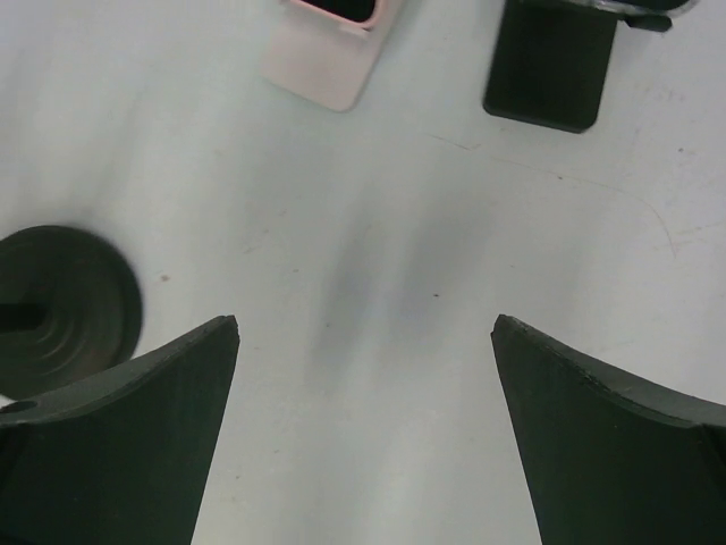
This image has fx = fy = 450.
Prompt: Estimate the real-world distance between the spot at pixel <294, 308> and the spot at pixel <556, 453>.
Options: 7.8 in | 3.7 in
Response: 7.8 in

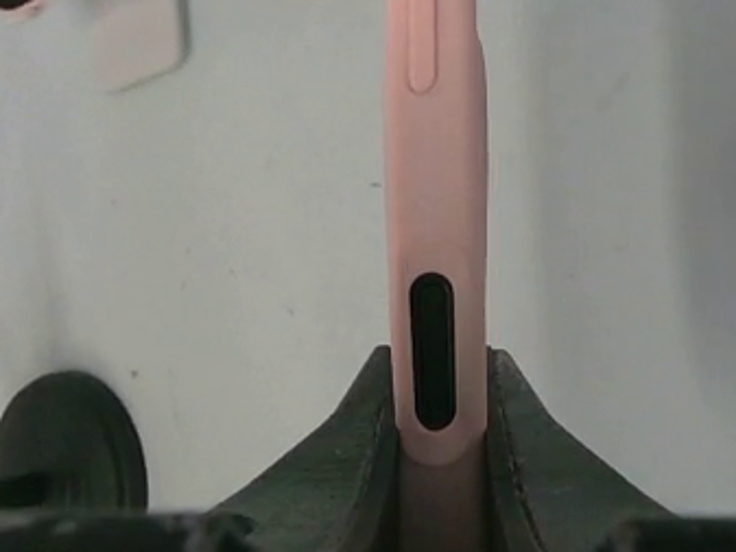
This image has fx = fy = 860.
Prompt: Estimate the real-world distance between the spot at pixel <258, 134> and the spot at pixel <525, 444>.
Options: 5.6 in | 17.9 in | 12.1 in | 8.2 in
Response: 12.1 in

